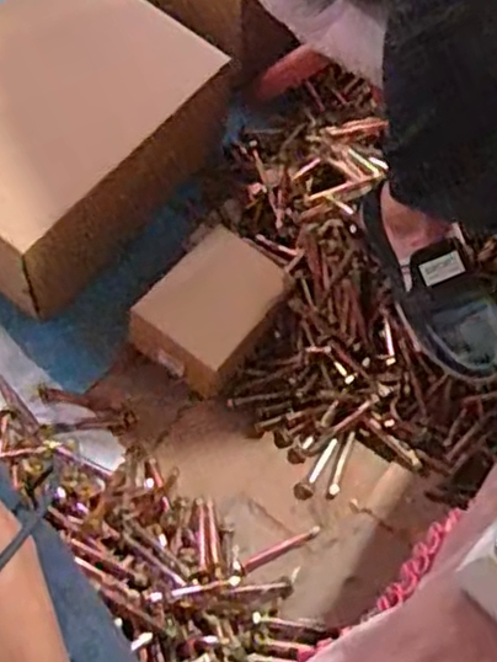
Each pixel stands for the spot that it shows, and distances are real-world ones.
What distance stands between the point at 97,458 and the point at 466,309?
0.474m

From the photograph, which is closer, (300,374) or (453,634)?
(453,634)

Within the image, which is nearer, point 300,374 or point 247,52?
point 300,374

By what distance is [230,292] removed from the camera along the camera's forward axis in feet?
3.180

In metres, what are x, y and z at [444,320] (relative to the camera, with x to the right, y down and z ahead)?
(0.227, -0.012, 0.905)

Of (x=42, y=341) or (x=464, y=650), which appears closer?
(x=464, y=650)

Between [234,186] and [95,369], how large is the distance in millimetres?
374

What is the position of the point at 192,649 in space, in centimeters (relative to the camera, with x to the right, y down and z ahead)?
(-5.9, 33.2, 81.3)

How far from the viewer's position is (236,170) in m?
1.212

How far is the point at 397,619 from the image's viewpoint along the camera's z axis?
19.13 inches

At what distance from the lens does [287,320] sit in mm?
1023

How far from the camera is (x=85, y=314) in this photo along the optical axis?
103.9 cm

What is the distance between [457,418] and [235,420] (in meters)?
0.277

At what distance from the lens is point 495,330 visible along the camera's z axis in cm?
88.7

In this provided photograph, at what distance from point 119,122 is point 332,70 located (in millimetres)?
371

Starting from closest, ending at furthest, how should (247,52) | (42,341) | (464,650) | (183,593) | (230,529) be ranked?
1. (464,650)
2. (183,593)
3. (230,529)
4. (42,341)
5. (247,52)

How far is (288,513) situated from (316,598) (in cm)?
10.4

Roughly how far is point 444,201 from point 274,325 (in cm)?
29.8

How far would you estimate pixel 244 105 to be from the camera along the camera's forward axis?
3.910 ft

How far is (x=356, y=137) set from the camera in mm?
1039

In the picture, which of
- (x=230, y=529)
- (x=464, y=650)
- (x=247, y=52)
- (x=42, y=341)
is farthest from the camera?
(x=247, y=52)

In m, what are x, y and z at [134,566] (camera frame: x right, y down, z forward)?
(-0.126, 0.259, 0.859)

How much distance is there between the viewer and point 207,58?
0.990m
